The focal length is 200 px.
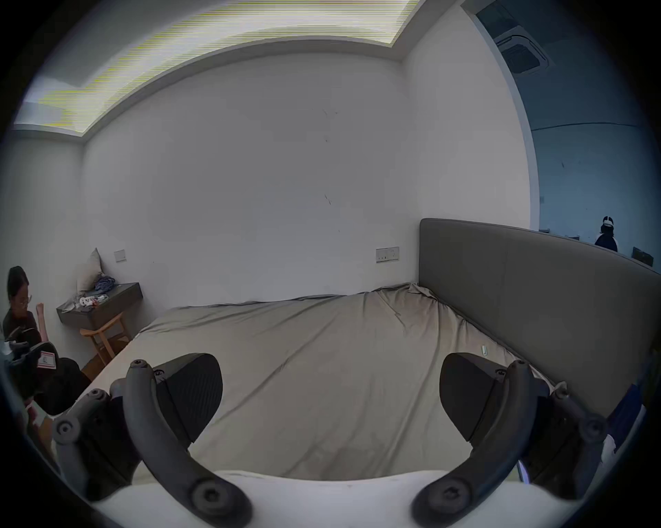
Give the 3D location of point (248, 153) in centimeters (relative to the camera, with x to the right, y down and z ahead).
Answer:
(-51.9, -70.0, 104.0)

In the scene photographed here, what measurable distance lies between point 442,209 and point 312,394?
1.211 metres

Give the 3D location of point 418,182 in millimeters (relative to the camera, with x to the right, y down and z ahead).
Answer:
(628, -586, 1234)

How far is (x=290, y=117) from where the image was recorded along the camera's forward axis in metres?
1.015

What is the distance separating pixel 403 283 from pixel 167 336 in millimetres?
1645

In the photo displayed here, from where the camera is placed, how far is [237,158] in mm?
1037

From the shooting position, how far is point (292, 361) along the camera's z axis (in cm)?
72.6

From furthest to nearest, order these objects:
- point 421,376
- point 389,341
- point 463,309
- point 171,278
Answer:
point 171,278, point 463,309, point 389,341, point 421,376

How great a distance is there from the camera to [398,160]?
1.178m

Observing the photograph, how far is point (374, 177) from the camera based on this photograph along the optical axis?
119.0cm

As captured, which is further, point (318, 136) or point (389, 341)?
point (318, 136)

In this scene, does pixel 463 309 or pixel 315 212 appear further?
pixel 315 212

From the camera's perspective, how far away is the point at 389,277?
1383 mm

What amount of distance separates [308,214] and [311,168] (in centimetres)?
29.8

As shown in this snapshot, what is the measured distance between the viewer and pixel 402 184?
1.226 meters

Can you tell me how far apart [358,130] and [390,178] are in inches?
15.56

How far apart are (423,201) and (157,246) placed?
199.6cm

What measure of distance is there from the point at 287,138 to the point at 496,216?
48.92 inches

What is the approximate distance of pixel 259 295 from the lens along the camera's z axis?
1282 millimetres

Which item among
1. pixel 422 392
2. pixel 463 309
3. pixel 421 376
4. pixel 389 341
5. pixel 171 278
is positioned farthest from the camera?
pixel 171 278

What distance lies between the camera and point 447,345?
0.701 metres

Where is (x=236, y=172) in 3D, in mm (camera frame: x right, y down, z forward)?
(-594, -586, 1060)
